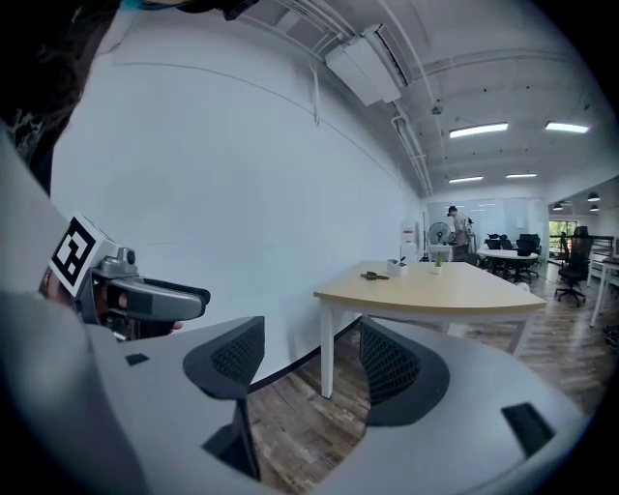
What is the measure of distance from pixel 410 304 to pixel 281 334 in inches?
31.37

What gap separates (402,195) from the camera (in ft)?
9.928

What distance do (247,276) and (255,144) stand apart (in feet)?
2.582

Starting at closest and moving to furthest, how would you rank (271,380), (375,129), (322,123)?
(271,380)
(322,123)
(375,129)

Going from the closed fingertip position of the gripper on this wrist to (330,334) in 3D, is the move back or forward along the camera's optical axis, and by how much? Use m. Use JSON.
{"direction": "forward", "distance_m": 0.547}

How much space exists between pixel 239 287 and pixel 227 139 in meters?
0.826

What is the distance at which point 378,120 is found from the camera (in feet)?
7.520

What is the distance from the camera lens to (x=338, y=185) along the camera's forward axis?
130.6cm

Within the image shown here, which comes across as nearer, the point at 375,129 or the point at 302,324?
the point at 302,324

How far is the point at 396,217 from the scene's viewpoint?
2.542 metres

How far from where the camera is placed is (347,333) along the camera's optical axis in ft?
4.628

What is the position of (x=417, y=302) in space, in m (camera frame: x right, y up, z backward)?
(0.403, -0.207, -0.447)

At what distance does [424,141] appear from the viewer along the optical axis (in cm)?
285.2

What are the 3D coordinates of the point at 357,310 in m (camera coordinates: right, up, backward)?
(0.204, -0.268, -0.559)

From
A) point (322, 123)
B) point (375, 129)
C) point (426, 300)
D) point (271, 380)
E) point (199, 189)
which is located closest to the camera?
point (426, 300)

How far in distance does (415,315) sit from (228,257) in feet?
2.790

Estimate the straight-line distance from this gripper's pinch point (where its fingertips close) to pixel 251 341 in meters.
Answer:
0.041

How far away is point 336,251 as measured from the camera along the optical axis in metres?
1.253

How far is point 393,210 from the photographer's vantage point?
2.433m

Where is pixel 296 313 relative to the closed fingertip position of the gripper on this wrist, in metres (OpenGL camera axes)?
(-0.074, -0.422, -0.863)

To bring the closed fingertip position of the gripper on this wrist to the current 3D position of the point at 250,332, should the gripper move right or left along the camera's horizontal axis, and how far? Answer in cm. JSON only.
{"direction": "left", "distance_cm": 2.7}

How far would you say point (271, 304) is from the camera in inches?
33.12

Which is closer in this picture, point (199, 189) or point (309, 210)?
point (199, 189)

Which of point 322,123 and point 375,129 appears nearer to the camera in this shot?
point 322,123

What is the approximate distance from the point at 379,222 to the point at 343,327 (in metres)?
1.449

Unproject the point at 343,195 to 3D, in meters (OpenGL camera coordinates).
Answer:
(0.347, 0.489, -1.356)

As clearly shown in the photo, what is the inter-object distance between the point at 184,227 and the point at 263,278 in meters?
0.489
